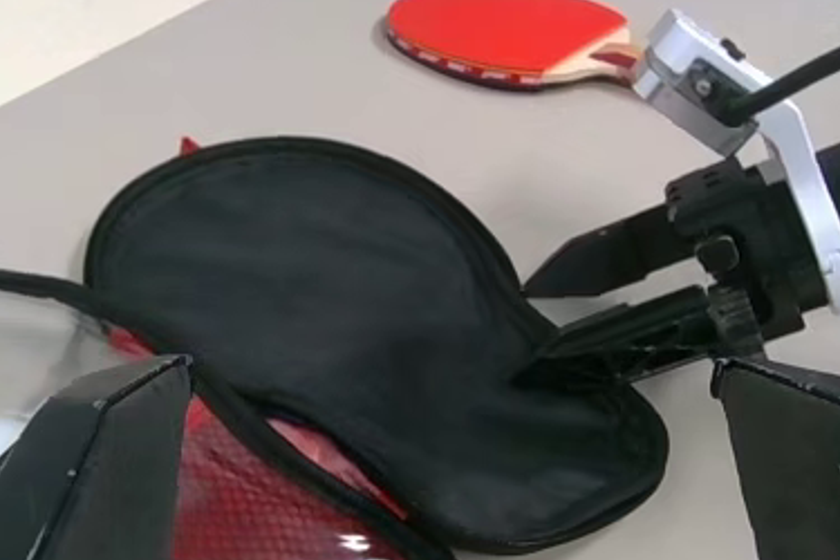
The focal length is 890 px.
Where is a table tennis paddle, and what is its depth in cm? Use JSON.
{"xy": [491, 43], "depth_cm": 58.6}
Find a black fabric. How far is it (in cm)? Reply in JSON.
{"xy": [308, 263], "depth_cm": 40.7}
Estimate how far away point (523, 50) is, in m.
0.57
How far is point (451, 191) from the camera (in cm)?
46.4
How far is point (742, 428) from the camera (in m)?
0.10
